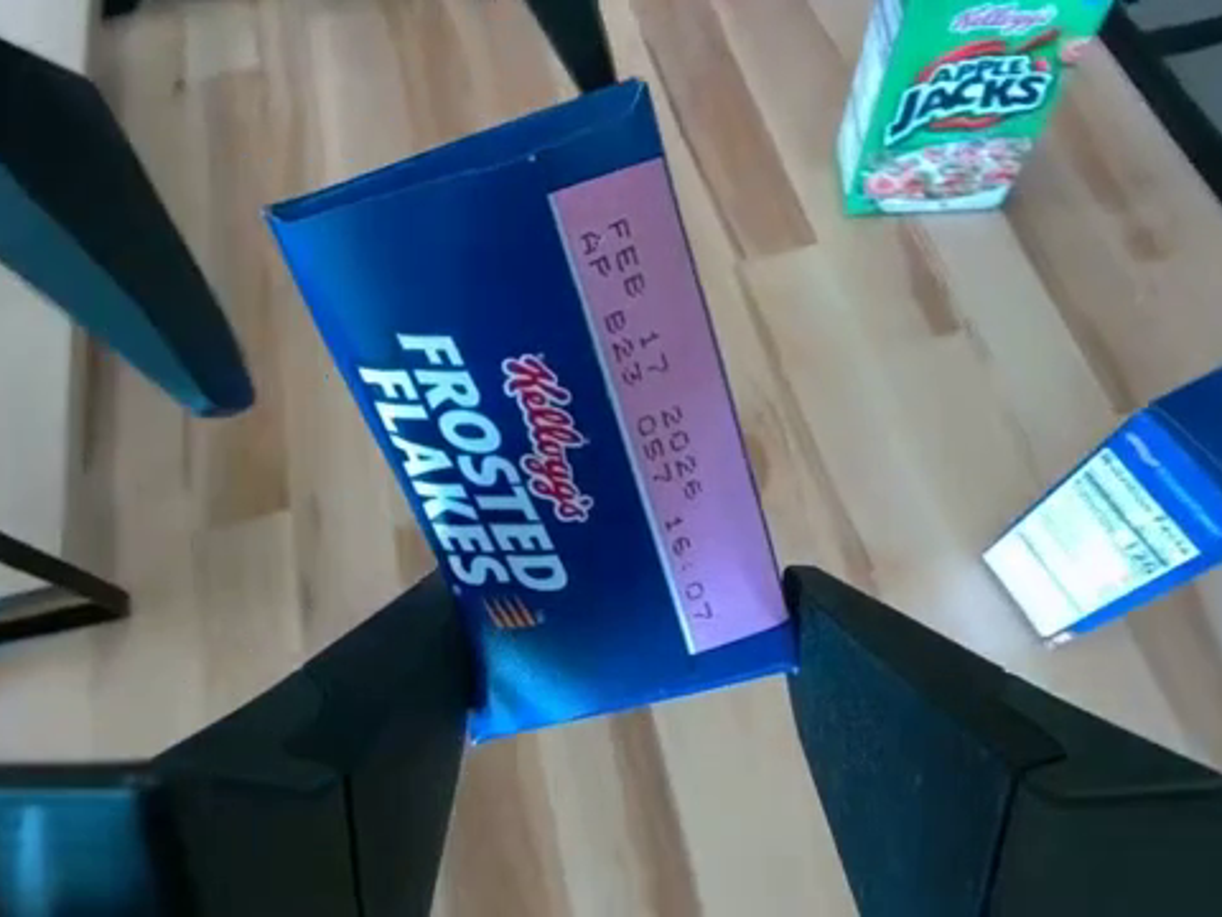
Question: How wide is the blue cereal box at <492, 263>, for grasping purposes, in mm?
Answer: 38

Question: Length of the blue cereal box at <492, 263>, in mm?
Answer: 67

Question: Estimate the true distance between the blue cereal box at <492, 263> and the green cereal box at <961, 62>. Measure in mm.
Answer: 314

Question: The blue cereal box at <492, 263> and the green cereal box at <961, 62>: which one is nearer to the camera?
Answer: blue cereal box

